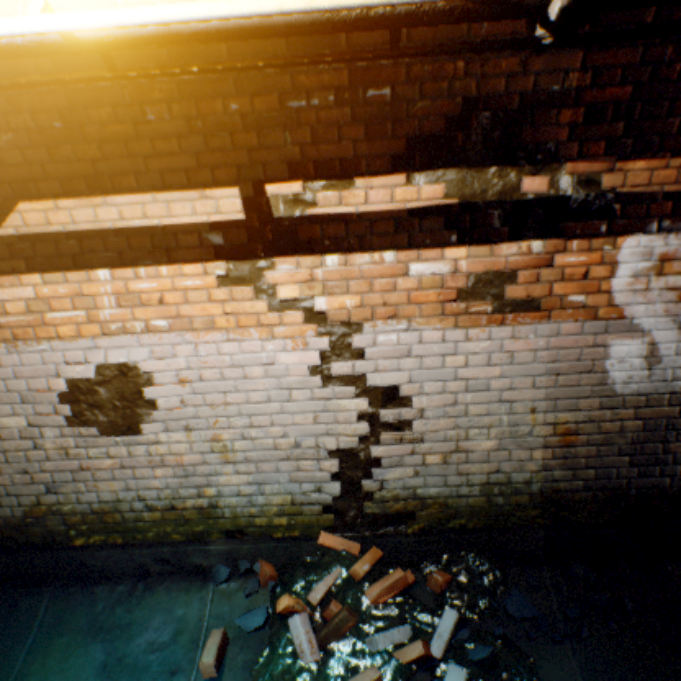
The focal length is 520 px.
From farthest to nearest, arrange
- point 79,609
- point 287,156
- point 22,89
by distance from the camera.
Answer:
point 79,609 → point 287,156 → point 22,89

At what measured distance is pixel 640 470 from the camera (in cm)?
371

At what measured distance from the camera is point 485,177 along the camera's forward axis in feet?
10.5

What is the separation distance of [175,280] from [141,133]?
2.90 ft

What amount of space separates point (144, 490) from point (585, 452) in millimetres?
3303

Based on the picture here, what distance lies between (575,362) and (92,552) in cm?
386

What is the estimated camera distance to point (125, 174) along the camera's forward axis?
10.9 feet

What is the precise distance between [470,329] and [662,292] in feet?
4.15

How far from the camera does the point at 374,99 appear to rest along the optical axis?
305 cm

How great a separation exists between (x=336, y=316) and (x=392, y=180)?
0.92 metres

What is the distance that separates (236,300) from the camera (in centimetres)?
356

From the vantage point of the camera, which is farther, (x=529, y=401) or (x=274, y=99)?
(x=529, y=401)

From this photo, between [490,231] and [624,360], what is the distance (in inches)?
52.2

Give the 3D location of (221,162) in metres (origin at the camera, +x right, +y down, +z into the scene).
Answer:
(-0.70, -1.05, 3.27)

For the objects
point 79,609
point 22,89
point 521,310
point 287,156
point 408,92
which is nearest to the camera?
point 22,89

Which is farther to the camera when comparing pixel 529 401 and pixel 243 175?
pixel 529 401

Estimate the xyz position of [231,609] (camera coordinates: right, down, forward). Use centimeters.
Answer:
(-79, 197, 370)

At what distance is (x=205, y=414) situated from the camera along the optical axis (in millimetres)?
3798

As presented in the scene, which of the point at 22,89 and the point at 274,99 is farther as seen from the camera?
the point at 274,99

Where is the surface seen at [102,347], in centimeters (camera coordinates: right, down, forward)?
(-165, 7, 372)

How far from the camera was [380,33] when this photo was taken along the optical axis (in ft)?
9.32

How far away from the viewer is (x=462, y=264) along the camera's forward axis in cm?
343

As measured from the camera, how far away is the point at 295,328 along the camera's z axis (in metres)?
3.60
